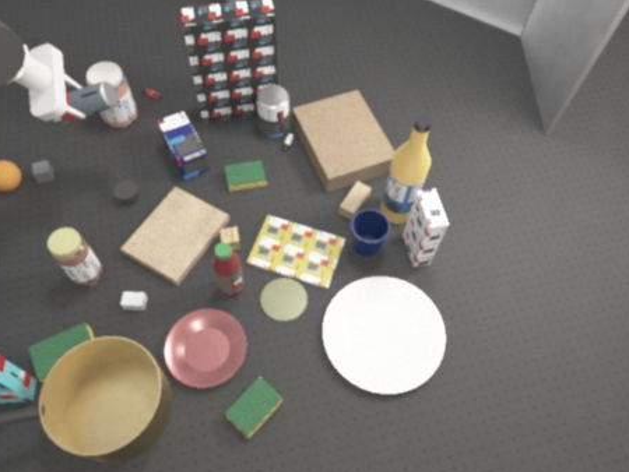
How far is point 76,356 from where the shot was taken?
0.984 meters

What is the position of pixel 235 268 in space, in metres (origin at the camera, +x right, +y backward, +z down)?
(-0.151, -1.051, 0.063)

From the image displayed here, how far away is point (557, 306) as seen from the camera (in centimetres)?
115.9

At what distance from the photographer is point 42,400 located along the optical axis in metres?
0.924

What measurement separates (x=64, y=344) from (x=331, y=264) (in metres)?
0.550

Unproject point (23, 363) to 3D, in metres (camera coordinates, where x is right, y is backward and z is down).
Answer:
(-0.564, -1.063, 0.248)

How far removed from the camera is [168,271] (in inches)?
45.17

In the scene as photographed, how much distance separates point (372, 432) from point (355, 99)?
782 millimetres

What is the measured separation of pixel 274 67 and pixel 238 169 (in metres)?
0.250

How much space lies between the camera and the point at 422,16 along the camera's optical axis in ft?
5.267

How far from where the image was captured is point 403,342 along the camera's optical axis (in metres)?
1.104

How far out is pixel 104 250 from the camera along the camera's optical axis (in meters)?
1.191

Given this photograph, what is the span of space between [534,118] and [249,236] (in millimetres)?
805

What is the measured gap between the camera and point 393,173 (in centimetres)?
112.0

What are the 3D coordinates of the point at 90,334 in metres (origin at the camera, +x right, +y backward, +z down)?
(-0.436, -1.069, 0.192)

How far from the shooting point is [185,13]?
1.144 m
